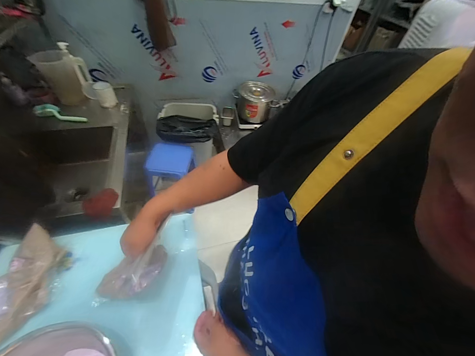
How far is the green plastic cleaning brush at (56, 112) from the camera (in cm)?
111.0
